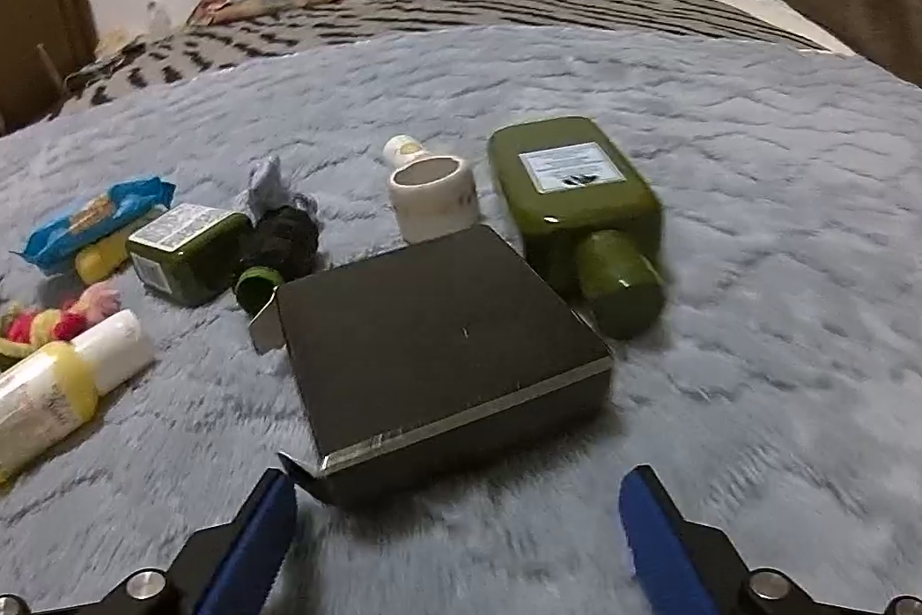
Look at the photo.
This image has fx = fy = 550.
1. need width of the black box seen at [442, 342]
Approximately 7.1 centimetres.
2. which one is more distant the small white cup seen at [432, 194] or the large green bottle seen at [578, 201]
The small white cup.
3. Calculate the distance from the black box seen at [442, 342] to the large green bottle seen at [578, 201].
Approximately 7.1 centimetres.
